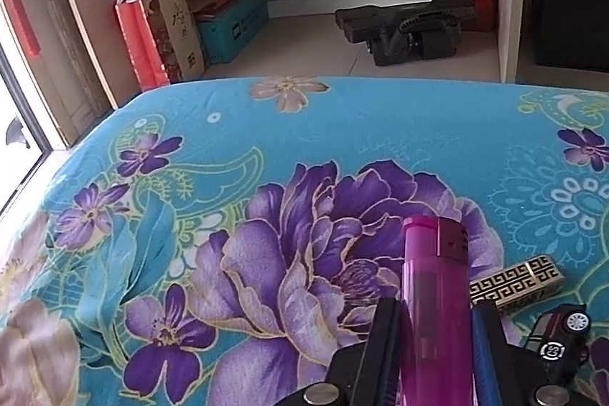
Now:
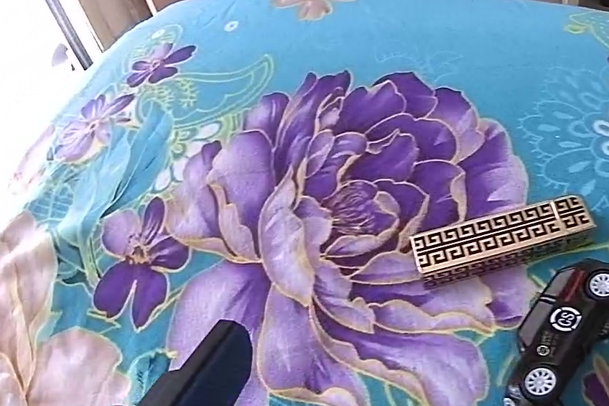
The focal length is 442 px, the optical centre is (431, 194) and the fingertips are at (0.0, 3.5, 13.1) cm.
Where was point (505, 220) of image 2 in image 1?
[491, 281]
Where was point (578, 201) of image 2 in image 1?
[547, 259]
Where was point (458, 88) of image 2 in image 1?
[433, 172]
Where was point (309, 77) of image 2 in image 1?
[298, 168]
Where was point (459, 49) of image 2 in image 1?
[429, 136]
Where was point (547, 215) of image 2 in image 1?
[524, 274]
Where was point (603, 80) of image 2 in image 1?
[555, 153]
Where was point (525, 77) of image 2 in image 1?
[489, 158]
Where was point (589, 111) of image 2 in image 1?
[546, 182]
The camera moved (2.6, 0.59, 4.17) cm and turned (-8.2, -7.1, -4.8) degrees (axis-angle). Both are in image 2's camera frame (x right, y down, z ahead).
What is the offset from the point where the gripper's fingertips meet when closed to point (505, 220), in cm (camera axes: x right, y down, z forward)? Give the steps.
Match in image 1: (491, 281)
Lens distortion: small
With the camera's turn undone = (491, 281) rotated by (8.2, 7.1, 4.8) degrees = (541, 225)
Shift in x = 541 - 505 = 36 px
Pixels from centre = 541 - 431 = 110 px
Depth = (focal length * move right - pixels from centre * move ahead) / shift = (442 * 2.6 - 110 * 4.17) / 36 = (1149.2 - 458.7) / 36 = 690.5 / 36 = 19.2 cm
Right of the camera = (x - centre x) * depth / focal length = (505 - 431) * 19.2 / 442 = 3.2 cm
Down from the camera = (y - centre y) * depth / focal length = (220 - 194) * 19.2 / 442 = 1.1 cm
From the fingertips = (right, down, depth) - fingertips = (3.2, 1.1, 19.2) - (0.0, 3.5, 13.1) = (3.2, -2.4, 6.1) cm
Between the fingers? no
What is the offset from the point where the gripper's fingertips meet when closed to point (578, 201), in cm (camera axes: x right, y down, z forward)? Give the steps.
Match in image 1: (547, 259)
Lens distortion: too large to triangulate
Estimated depth: about 19.0 cm
Right of the camera: about 6.6 cm
Down from the camera: about 0.3 cm
From the fingertips = (right, down, depth) - fingertips = (6.6, 0.3, 19.0) - (0.0, 3.5, 13.1) = (6.6, -3.2, 5.9) cm
Between the fingers? no
